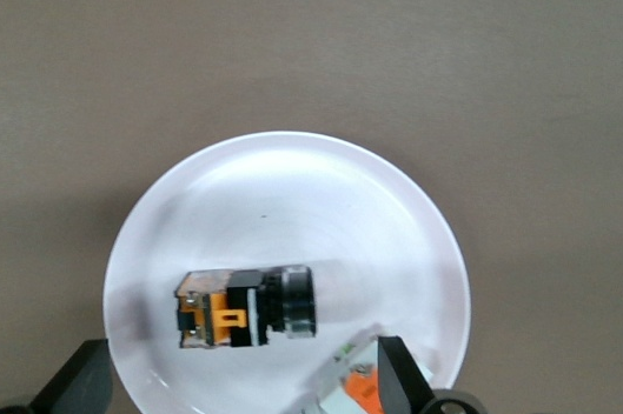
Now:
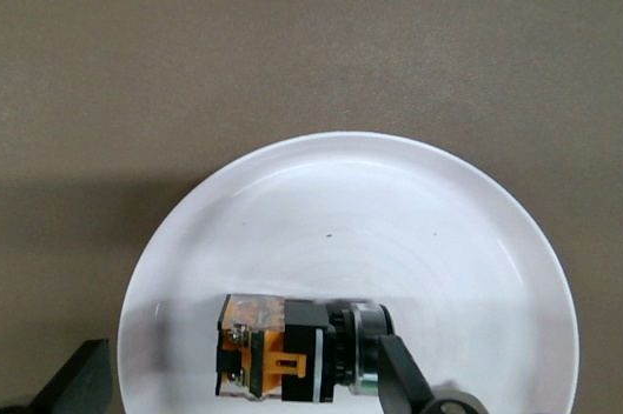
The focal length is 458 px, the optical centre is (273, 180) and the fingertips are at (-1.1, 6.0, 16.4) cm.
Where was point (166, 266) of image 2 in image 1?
[136, 255]
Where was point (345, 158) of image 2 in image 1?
[268, 152]
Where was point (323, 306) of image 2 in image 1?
[262, 272]
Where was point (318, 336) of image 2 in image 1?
[250, 294]
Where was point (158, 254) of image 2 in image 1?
[128, 246]
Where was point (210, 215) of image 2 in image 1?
[166, 210]
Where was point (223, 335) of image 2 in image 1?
[181, 301]
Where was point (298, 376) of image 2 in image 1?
[240, 327]
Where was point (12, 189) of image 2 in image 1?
[11, 208]
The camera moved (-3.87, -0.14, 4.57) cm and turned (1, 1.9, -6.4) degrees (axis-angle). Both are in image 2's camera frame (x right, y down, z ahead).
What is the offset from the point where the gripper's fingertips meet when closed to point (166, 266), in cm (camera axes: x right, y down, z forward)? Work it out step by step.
Match in image 1: (136, 255)
Lens distortion: small
With the camera's turn undone = (136, 255) rotated by (-1, -1.9, 6.4) degrees = (111, 247)
Disparity in x = 111 - 166 = -55 px
Pixels from centre = 111 - 273 = -162 px
Depth = (focal length * move right - pixels from centre * move ahead) / disparity = (458 * (-3.87) - (-162) * 4.57) / (-55) = (-1772.46 - (-740.34)) / (-55) = -1032.12 / (-55) = 18.8 cm
Right of the camera = (x - centre x) * depth / focal length = (166 - 273) * 18.8 / 458 = -4.4 cm
Down from the camera = (y - centre y) * depth / focal length = (266 - 180) * 18.8 / 458 = 3.5 cm
From the fingertips = (right, down, depth) - fingertips = (-4.4, 3.5, 18.8) - (-1.1, 6.0, 16.4) = (-3.3, -2.5, 2.4) cm
Between the fingers? no
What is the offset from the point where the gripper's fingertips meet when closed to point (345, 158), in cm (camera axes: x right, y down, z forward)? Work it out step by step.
Match in image 1: (268, 152)
Lens distortion: small
With the camera's turn undone = (268, 152) rotated by (-1, -1.9, 6.4) degrees = (256, 159)
Disparity in x = 256 - 345 = -89 px
Pixels from centre = 256 - 273 = -17 px
Depth = (focal length * move right - pixels from centre * move ahead) / disparity = (458 * (-3.87) - (-17) * 4.57) / (-89) = (-1772.46 - (-77.69)) / (-89) = -1694.77 / (-89) = 19.0 cm
Right of the camera = (x - centre x) * depth / focal length = (345 - 273) * 19.0 / 458 = 3.0 cm
Down from the camera = (y - centre y) * depth / focal length = (158 - 180) * 19.0 / 458 = -0.9 cm
From the fingertips = (right, down, depth) - fingertips = (3.0, -0.9, 19.0) - (-1.1, 6.0, 16.4) = (4.1, -6.9, 2.6) cm
Between the fingers? no
